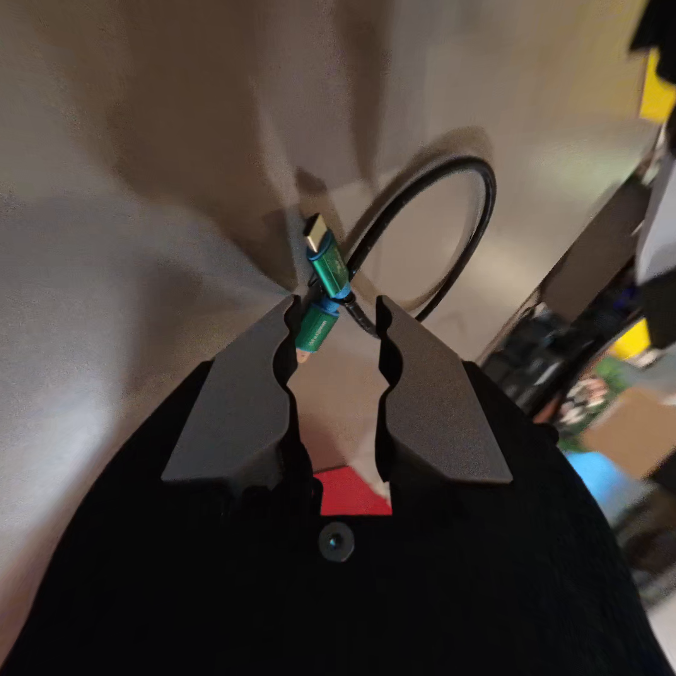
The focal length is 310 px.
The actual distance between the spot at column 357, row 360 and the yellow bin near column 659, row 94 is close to 36.7 centimetres.
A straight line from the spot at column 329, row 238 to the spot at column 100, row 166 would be 7.8 centimetres long.
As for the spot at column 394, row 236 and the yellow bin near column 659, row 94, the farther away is the yellow bin near column 659, row 94.
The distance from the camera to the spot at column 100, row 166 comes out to 8.2 centimetres.
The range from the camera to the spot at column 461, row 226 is 22.4 centimetres.
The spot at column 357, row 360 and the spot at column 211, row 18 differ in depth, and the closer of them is the spot at column 211, row 18.
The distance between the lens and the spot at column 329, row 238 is 13.2 centimetres.
